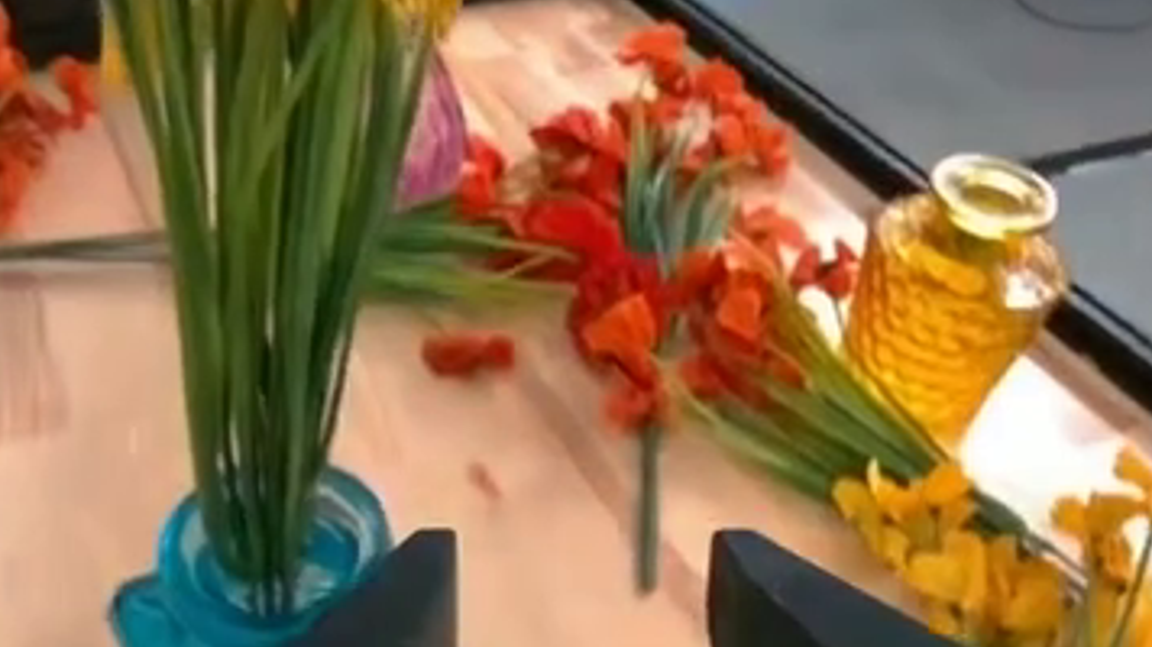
A horizontal scan of the image sees the blue vase at (195,635) before the amber vase at (962,279). At which edge, left or right, does the scan finish?

right

If you subtract the horizontal image position of the blue vase at (195,635) from that of the amber vase at (962,279), measured from the left edge, is the result positive?

yes

To stretch a string straight from the camera to one object, which needs the shorter string, the blue vase at (195,635) or the amber vase at (962,279)?

the blue vase

